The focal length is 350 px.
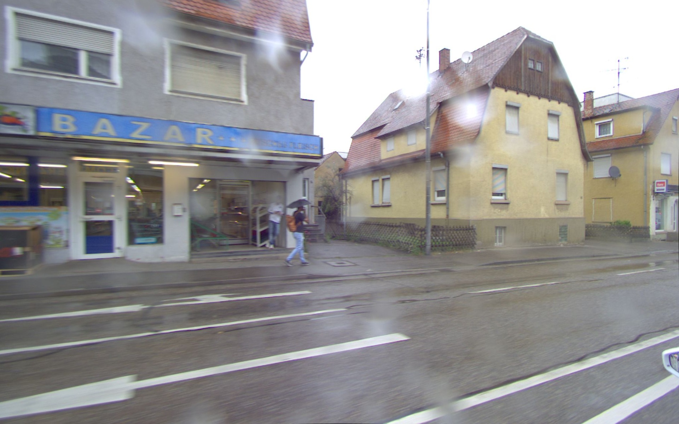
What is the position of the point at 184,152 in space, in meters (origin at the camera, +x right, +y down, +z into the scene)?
(-3.92, -1.48, 8.68)

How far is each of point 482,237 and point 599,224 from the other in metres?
13.7

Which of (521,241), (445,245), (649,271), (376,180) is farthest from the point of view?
(376,180)

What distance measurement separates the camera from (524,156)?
17.3 m

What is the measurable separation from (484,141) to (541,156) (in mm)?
4324

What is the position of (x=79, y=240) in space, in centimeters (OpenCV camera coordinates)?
(-675, 63, 896)

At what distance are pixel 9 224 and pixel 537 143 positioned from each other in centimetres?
2030

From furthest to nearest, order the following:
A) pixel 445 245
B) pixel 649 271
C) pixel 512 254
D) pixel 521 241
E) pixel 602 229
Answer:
1. pixel 602 229
2. pixel 521 241
3. pixel 445 245
4. pixel 512 254
5. pixel 649 271

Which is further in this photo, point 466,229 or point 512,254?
point 466,229

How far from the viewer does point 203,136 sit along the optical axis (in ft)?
29.3

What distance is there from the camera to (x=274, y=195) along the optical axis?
12348mm

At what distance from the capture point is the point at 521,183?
56.4ft

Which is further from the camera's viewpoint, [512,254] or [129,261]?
[512,254]

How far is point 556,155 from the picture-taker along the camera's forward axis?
18576mm

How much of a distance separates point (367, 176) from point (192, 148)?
15191mm

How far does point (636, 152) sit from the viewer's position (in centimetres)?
2410

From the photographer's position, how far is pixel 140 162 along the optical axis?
10.1m

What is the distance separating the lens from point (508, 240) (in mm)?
16772

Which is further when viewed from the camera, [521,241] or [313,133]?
[521,241]

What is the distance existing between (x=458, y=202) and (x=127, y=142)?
13091mm

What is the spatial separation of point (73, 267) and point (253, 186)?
8679mm

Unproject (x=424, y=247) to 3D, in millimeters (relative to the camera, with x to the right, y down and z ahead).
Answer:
(3221, 1247, 13623)

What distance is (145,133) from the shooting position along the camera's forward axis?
8318 millimetres
